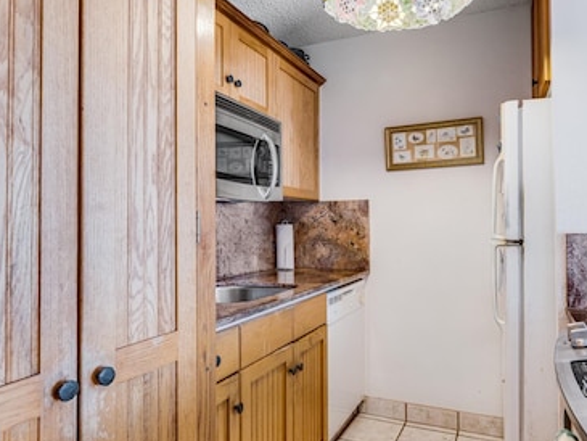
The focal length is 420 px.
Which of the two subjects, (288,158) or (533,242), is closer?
(533,242)

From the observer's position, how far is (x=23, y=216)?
29.2 inches

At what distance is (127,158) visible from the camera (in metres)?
0.92

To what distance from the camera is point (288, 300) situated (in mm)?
1748

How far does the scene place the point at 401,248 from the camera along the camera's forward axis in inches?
104

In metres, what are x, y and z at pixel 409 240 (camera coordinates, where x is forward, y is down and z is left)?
(2.61, 0.13, -0.75)

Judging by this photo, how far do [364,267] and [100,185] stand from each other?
2.09m

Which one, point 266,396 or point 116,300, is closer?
point 116,300

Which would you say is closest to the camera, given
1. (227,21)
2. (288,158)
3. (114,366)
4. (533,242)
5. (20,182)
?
(20,182)

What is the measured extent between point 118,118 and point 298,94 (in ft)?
6.10

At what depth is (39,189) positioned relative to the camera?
767mm

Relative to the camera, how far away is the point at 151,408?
958 millimetres

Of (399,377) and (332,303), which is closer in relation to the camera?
(332,303)

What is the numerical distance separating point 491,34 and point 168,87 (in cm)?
216

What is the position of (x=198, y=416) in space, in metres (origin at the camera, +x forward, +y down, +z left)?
(1.09, 0.50, 0.24)

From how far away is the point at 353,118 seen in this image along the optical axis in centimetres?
281

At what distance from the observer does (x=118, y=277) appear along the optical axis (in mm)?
889

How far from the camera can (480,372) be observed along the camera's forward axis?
2.39 meters

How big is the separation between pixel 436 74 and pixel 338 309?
1.56 metres

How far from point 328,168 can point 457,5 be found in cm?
171

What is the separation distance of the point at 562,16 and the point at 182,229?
1.54 m

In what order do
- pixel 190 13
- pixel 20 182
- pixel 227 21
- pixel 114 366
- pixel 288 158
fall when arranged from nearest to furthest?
pixel 20 182 → pixel 114 366 → pixel 190 13 → pixel 227 21 → pixel 288 158

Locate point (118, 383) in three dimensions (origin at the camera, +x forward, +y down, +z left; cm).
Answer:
(88, 33, 35)
